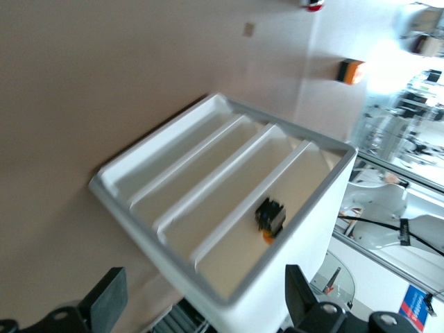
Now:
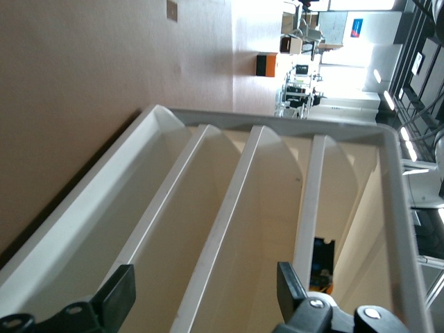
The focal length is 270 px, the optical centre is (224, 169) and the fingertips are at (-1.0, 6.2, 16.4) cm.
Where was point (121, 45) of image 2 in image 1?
[202, 54]
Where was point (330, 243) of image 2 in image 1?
[280, 205]
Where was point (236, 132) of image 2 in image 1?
[260, 124]
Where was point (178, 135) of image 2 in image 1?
[226, 117]
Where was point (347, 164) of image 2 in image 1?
[324, 166]
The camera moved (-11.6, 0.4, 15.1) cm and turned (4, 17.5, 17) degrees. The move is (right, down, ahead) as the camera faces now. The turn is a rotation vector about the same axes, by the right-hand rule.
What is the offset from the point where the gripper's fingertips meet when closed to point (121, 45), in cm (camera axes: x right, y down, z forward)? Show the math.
Same point in image 1: (202, 54)
Lens distortion: small
Without the rotation = (202, 54) rotated by (-4, -17.5, -17) degrees = (84, 91)
Parallax in y = 91 - 45 = 46 px
Pixels from centre = 91 - 169 = -78 px
Depth = (focal length * move down - pixels from centre * move ahead) / parallax = (270 * 0.4 - (-78) * 15.1) / 46 = (108 - (-1177.8)) / 46 = 1285.8 / 46 = 28.0 cm
Right of the camera: about -10.8 cm
Down from the camera: about -13.0 cm
From the fingertips = (right, down, depth) - fingertips = (-10.8, -13.0, 28.0) - (-1.0, 6.2, 16.4) = (-9.8, -19.2, 11.6) cm
If I closed now, would that point be between the fingertips? no
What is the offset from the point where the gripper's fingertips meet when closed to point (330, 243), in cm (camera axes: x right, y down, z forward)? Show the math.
Same point in image 1: (280, 205)
Lens distortion: small
Without the rotation = (280, 205) rotated by (-4, -17.5, -17) degrees = (209, 218)
Parallax in x = 209 - 330 = -121 px
Pixels from centre = 209 - 224 = -15 px
Depth = (focal length * move right - pixels from centre * move ahead) / parallax = (270 * (-11.6) - (-15) * 15.1) / (-121) = (-3132 - (-226.5)) / (-121) = -2905.5 / (-121) = 24.0 cm
Right of the camera = (x - centre x) * depth / focal length = (330 - 224) * 24.0 / 270 = 9.4 cm
Down from the camera = (y - centre y) * depth / focal length = (243 - 169) * 24.0 / 270 = 6.6 cm
From the fingertips = (right, down, depth) - fingertips = (9.4, 6.6, 24.0) - (-1.0, 6.2, 16.4) = (10.4, 0.4, 7.6) cm
If I closed now, would that point be between the fingertips? no
